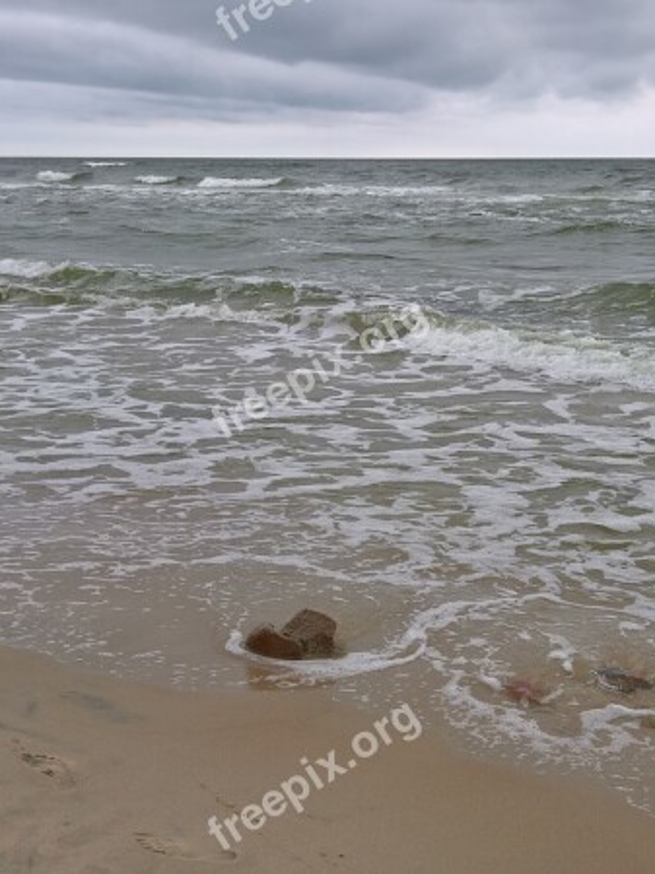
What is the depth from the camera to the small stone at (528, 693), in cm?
398.8
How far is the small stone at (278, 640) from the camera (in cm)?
425.0
